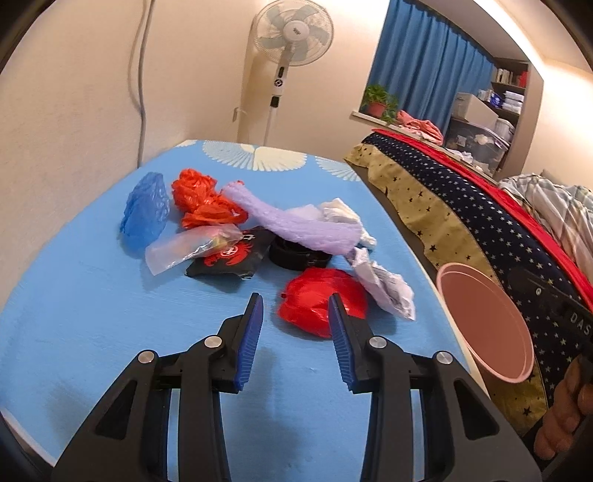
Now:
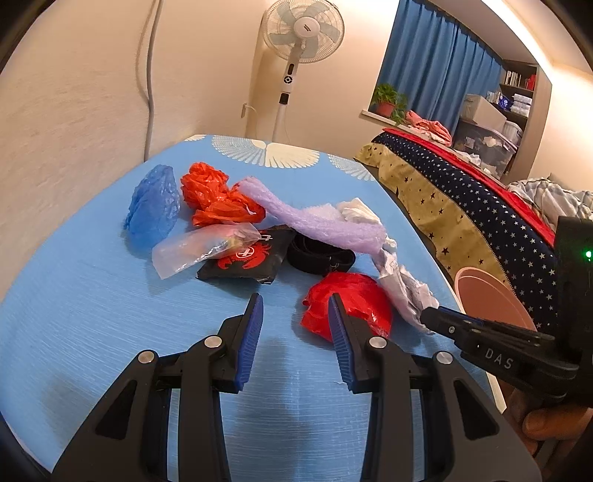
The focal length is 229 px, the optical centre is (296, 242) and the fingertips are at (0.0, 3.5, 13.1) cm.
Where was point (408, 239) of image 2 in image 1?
[389, 236]
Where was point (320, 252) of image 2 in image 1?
[297, 250]
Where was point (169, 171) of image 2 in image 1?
[160, 177]
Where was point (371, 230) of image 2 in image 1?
[344, 231]
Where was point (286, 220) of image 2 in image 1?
[263, 222]
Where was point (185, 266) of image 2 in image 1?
[174, 263]
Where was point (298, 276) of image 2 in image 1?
[277, 271]
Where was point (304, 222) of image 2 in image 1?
[279, 224]
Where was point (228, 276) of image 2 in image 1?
[213, 272]
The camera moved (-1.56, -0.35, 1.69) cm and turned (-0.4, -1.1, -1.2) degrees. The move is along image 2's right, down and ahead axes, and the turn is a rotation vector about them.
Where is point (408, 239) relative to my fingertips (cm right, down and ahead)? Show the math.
Match in image 1: (389, 236)
Lens distortion: too large to triangulate
Estimated depth: about 30.6 cm
Right of the camera: about 16.3 cm
Down from the camera: about -0.4 cm
Offset = (right, down, depth) - fingertips = (16.3, -0.4, 30.6) - (0.0, 3.5, 13.1) = (16.3, -3.9, 17.5) cm
Between the fingers? no
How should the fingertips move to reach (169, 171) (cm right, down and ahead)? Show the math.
Match in image 1: (160, 177)
Lens distortion: too large to triangulate
Estimated depth: about 18.9 cm
Right of the camera: about -12.3 cm
Down from the camera: about -6.9 cm
Offset = (right, down, depth) - fingertips = (-12.3, -6.9, 18.9) - (0.0, 3.5, 13.1) = (-12.3, -10.4, 5.8) cm
Between the fingers? no
